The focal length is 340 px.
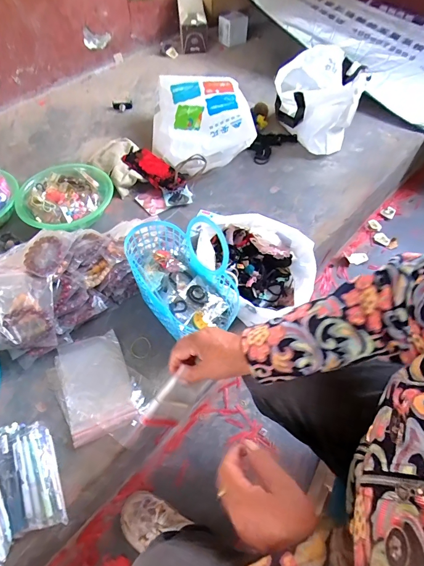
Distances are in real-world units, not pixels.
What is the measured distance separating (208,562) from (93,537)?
1.732 ft

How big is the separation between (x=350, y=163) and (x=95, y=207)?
785 millimetres

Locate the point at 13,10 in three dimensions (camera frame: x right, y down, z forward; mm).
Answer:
(-671, -919, 1159)

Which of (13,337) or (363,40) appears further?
(363,40)

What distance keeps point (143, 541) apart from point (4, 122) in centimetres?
132.6

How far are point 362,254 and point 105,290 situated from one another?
2.636 feet

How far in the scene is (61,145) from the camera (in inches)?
44.93

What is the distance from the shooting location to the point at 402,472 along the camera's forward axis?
239mm

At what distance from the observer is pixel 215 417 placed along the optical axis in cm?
81.7

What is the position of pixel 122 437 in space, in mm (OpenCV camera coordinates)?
(-160, 275, 612)

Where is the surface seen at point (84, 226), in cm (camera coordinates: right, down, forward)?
(-32.7, -14.5, 88.2)

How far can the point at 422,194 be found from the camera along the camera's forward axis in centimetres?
127.0

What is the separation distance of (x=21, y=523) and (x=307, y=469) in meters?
0.548

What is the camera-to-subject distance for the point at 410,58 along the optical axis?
1315 millimetres

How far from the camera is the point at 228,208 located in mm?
994

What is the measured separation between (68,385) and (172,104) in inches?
34.11

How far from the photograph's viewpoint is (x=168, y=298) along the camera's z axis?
0.679 metres

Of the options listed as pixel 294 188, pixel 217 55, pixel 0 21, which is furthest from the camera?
pixel 217 55

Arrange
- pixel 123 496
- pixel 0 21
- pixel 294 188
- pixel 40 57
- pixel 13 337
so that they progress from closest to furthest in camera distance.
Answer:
pixel 13 337, pixel 123 496, pixel 294 188, pixel 0 21, pixel 40 57

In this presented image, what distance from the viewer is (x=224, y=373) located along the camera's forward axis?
0.441 meters

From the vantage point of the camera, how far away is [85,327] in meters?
0.765

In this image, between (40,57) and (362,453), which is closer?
(362,453)

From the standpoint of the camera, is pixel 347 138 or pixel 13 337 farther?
pixel 347 138
